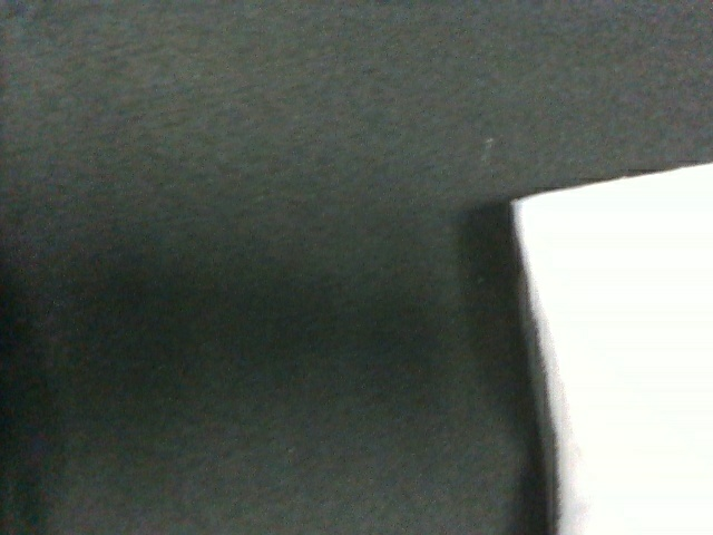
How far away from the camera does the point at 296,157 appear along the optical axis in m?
0.179

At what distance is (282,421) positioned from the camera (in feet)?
0.589

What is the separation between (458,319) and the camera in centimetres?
17.8

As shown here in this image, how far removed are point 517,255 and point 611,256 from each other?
24 mm

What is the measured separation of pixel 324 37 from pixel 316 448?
108 mm

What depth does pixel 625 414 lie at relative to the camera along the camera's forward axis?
17.5 cm

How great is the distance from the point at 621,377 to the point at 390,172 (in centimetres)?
8.0

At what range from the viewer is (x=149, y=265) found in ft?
0.590

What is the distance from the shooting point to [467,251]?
178 millimetres

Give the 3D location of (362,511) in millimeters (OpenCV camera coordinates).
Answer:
(1, 64, 179)

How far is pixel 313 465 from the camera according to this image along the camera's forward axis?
0.588ft

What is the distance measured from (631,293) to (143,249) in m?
0.128

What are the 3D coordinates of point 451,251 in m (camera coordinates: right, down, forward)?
(0.025, -0.005, 0.178)

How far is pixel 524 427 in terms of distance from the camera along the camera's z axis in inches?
7.01

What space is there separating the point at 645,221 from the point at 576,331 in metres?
0.033

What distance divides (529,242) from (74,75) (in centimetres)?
12.7

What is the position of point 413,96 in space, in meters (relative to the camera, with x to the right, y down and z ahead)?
(0.015, -0.045, 0.178)

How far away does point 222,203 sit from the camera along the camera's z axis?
0.588 ft
